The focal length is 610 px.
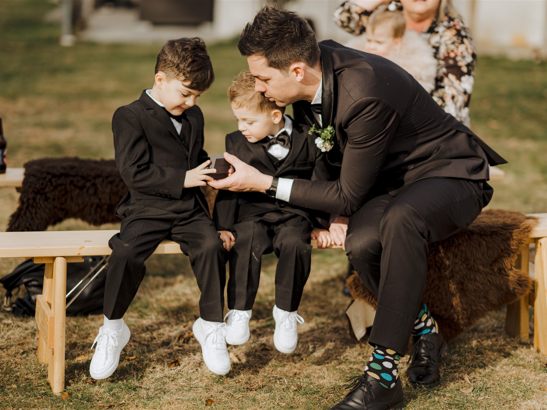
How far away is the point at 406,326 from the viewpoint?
288 centimetres

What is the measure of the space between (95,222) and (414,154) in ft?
7.44

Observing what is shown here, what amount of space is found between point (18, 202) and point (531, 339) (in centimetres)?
346

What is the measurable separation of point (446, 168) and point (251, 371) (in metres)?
1.55

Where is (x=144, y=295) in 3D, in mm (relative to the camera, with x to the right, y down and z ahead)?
(-923, 651, 4400)

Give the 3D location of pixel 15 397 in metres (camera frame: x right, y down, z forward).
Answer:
(-1.27, 0.95, 3.03)

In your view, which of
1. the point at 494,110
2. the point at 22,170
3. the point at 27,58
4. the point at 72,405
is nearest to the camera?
the point at 72,405

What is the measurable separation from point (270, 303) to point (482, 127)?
6718 millimetres

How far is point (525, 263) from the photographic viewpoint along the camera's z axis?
3.79 meters

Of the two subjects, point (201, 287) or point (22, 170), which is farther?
point (22, 170)

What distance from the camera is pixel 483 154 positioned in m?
3.42

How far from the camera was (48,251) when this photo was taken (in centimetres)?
305

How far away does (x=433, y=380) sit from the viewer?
10.8ft

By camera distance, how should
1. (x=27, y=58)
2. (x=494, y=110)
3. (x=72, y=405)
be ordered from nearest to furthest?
(x=72, y=405) → (x=494, y=110) → (x=27, y=58)

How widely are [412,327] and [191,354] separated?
1.35m

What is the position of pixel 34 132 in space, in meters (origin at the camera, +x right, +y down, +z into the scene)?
(-3.43, -1.05, 8.81)

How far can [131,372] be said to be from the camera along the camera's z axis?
10.9 ft

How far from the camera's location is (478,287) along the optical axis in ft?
11.5

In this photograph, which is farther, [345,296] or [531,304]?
[345,296]

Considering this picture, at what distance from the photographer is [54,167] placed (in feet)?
13.5

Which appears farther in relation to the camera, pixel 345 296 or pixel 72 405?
pixel 345 296

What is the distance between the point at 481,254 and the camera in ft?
11.4

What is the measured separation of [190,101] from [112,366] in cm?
141
